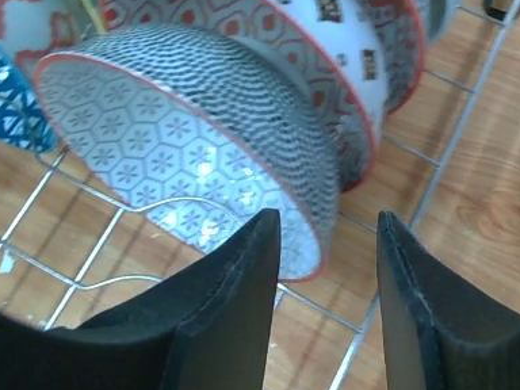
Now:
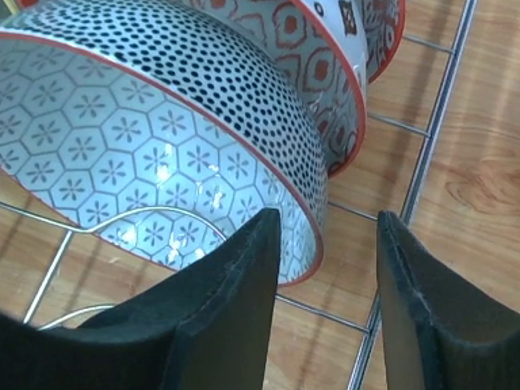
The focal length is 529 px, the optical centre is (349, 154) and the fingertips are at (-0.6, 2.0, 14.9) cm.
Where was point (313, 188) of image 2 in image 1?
[321, 207]
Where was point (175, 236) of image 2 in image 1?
[207, 224]
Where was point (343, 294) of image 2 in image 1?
[349, 295]
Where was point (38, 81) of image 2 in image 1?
[110, 83]
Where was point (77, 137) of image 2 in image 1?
[137, 130]
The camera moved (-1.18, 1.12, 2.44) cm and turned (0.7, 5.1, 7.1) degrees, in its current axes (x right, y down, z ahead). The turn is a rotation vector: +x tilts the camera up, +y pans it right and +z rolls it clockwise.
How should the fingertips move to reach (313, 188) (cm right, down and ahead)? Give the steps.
In image 1: (321, 207)
Lens distortion: small
Corrected for the turn = (321, 207) rotated by (-0.7, -5.1, -7.1) degrees = (281, 220)
Shift in x = 281 - 313 = -32 px
Pixels from centre = 281 - 349 = -68 px
Depth = (focal length · move right - pixels from centre · move ahead) / shift = (529 · (-1.18) - (-68) · 2.44) / (-32) = (-624.22 - (-165.92)) / (-32) = -458.3 / (-32) = 14.3 cm
Right of the camera = (x - centre x) · depth / focal length = (313 - 349) · 14.3 / 529 = -1.0 cm
Down from the camera = (y - centre y) · depth / focal length = (188 - 154) · 14.3 / 529 = 0.9 cm
From the fingertips = (right, down, depth) - fingertips = (-1.0, 0.9, 14.3) - (-0.6, 2.0, 14.9) = (-0.4, -1.1, -0.6) cm
Is that point where the fingertips would close? maybe
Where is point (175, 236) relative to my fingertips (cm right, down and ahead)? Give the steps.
In image 1: (207, 224)
Lens distortion: small
Corrected for the turn = (207, 224) rotated by (-0.7, -5.1, -7.1) degrees = (166, 253)
Shift in y = 253 - 236 = 17 px
Pixels from centre = 253 - 154 = 99 px
Depth = (focal length · move down - pixels from centre · move ahead) / shift = (529 · 1.12 - 99 · 2.44) / 17 = (592.48 - 241.56) / 17 = 350.92 / 17 = 20.6 cm
Right of the camera = (x - centre x) · depth / focal length = (175 - 349) · 20.6 / 529 = -6.8 cm
Down from the camera = (y - centre y) · depth / focal length = (236 - 154) · 20.6 / 529 = 3.2 cm
From the fingertips = (right, down, depth) - fingertips = (-6.8, 3.2, 20.6) - (-0.6, 2.0, 14.9) = (-6.2, 1.2, 5.7) cm
Is that point where the fingertips would close? no
